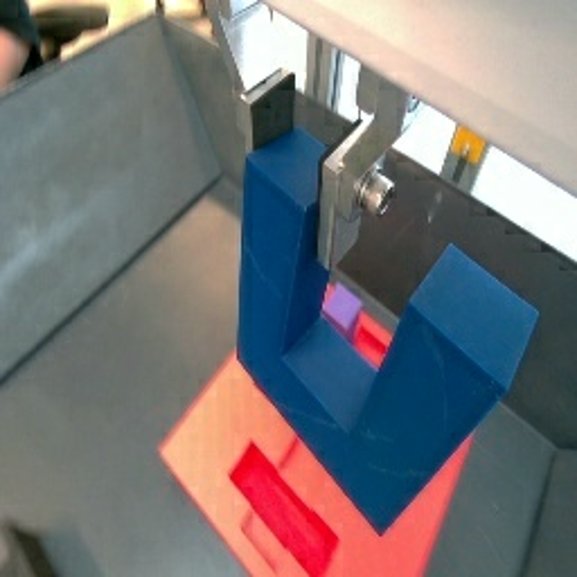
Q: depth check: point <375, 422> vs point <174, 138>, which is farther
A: Point <174, 138>
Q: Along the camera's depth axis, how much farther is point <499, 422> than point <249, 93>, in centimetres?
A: About 28.1 cm
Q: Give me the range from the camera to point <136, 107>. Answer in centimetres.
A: About 52.0 cm
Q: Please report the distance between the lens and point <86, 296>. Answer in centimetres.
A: About 47.1 cm
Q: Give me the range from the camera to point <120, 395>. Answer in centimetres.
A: About 41.7 cm
